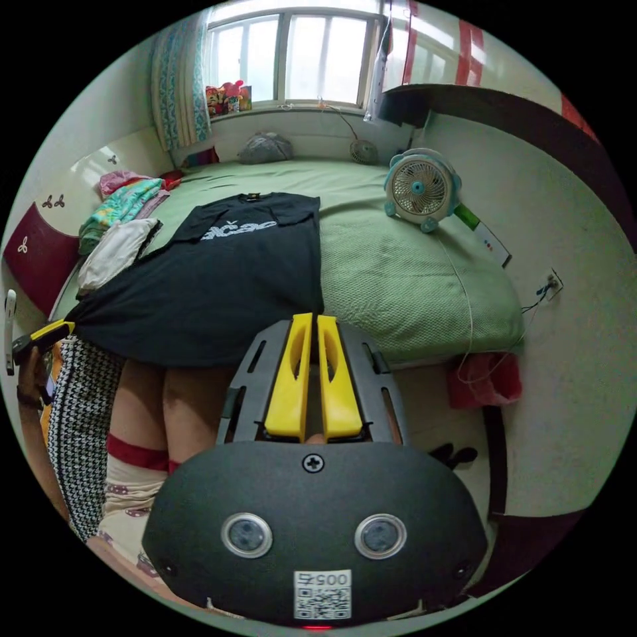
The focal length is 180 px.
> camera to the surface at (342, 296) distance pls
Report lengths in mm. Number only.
395
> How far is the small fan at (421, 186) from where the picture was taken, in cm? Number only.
47.9
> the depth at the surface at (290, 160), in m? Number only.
1.075
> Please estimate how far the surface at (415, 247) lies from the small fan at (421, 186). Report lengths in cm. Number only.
23.7
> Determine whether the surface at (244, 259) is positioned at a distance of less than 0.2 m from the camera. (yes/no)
no
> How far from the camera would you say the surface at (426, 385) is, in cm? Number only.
77.0
